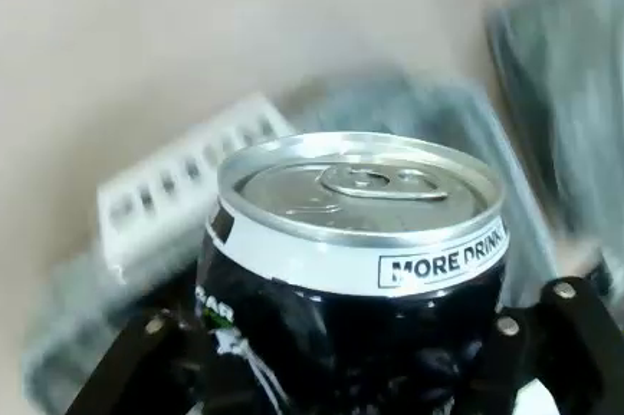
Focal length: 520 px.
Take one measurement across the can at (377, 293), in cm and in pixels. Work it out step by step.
Actual size ~ 6.5 cm
Opposite edges: (199, 261), (494, 315)
Apparent size = sqrt((494 - 199)**2 + (315 - 261)**2) = 300 px
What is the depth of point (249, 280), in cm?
9.7
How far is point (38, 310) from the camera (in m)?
0.27
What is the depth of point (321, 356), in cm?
9.2
